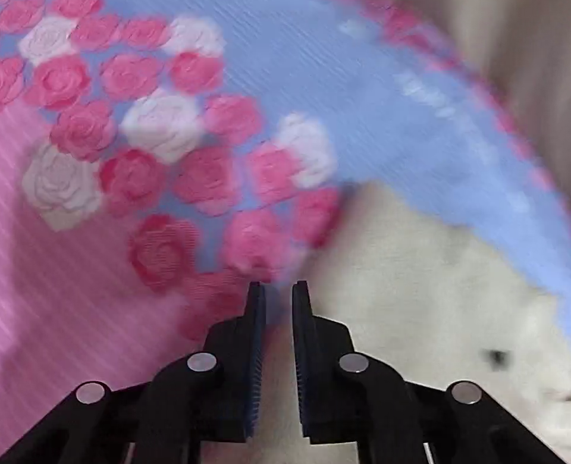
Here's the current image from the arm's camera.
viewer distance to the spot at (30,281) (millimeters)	115
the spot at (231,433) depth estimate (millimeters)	69
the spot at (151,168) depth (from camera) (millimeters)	152
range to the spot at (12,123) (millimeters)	126
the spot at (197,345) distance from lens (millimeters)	140
